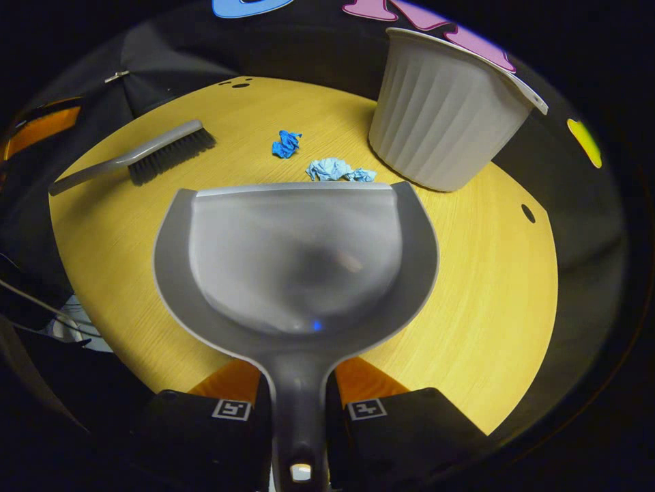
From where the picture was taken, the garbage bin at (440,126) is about seven inches away.
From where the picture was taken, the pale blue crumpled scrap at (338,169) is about ten inches away.
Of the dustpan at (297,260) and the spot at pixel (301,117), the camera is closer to the dustpan at (297,260).
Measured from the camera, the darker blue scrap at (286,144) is ten inches away.
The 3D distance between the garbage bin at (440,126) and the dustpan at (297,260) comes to nine inches.
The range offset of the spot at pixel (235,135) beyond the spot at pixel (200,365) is six inches.
